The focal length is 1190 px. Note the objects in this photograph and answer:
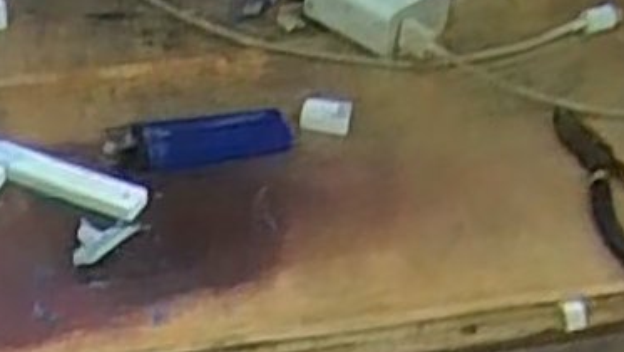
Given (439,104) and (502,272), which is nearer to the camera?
(502,272)

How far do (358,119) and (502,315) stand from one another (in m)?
0.123

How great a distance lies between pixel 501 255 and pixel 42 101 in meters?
0.215

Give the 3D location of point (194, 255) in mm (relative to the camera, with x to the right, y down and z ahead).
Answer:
(-46, 31, 467)

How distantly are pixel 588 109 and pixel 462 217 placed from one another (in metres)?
0.110

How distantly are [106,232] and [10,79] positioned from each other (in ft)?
0.389

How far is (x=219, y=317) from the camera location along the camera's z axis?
0.439 m

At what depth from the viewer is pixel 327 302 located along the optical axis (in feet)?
1.478

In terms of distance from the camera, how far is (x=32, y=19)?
58.4 centimetres

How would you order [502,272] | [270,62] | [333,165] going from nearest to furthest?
1. [502,272]
2. [333,165]
3. [270,62]

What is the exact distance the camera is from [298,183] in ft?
1.640

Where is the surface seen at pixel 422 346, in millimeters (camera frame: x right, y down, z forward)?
(42, 64, 453)

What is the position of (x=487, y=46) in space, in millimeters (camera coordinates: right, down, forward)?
(88, -65, 608)

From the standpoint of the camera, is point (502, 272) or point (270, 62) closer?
point (502, 272)

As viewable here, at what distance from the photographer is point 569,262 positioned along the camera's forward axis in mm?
478

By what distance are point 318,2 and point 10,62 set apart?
0.159 meters

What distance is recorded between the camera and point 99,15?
59.5 cm

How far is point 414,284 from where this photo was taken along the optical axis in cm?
46.5

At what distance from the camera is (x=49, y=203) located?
0.477 meters

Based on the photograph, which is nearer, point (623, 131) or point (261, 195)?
point (261, 195)

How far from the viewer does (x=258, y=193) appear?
48.6cm

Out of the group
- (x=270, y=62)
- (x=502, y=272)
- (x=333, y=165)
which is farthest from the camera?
(x=270, y=62)

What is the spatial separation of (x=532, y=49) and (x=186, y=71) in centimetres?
17.6
